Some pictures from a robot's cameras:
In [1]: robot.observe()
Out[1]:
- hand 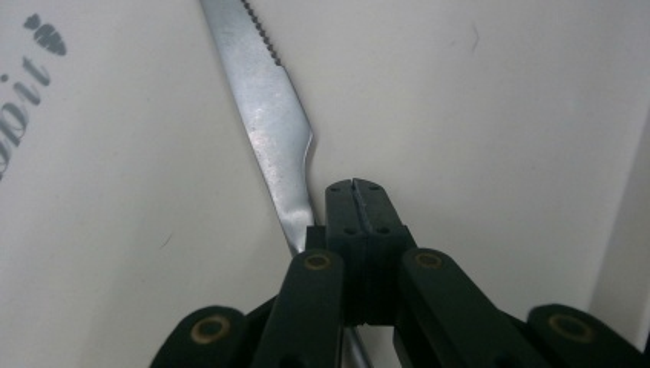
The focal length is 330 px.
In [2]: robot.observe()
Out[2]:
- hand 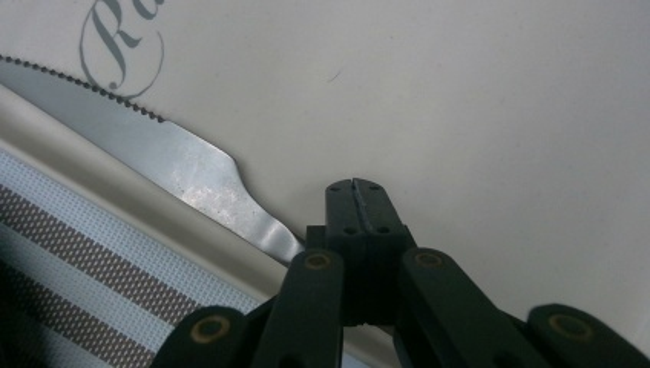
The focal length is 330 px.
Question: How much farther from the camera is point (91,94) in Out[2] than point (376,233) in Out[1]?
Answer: 38 mm

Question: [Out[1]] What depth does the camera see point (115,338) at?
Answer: approx. 111 mm

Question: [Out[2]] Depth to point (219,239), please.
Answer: approx. 111 mm

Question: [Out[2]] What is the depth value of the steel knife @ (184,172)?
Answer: approx. 113 mm

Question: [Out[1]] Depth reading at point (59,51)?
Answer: approx. 122 mm

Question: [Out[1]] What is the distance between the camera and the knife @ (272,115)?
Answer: approx. 118 mm

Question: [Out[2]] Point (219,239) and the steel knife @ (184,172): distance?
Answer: approx. 26 mm

